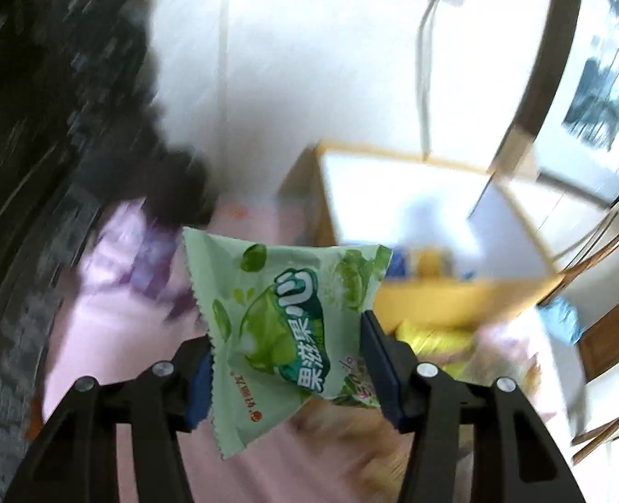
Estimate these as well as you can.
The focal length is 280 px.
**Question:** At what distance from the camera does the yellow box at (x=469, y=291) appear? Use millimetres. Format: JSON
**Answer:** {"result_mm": 244}

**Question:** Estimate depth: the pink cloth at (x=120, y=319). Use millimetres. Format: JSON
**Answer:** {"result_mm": 274}

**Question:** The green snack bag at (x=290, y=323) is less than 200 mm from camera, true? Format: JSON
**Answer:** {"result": true}

